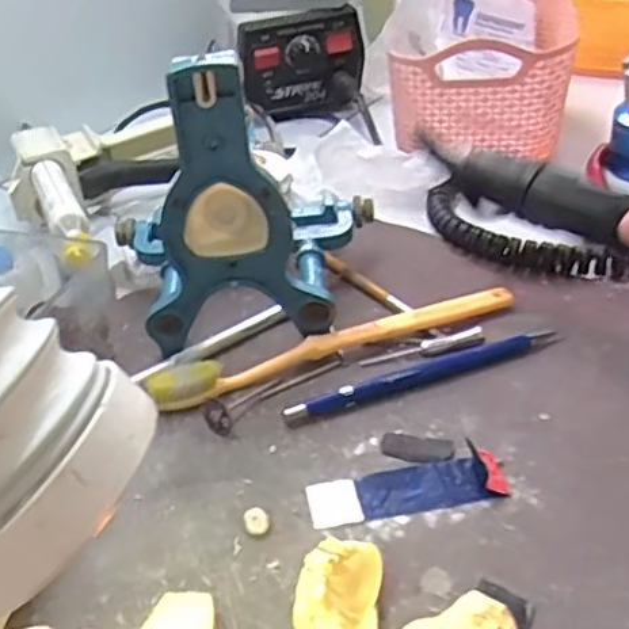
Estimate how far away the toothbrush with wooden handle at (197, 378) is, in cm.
38.5
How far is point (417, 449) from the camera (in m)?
0.324
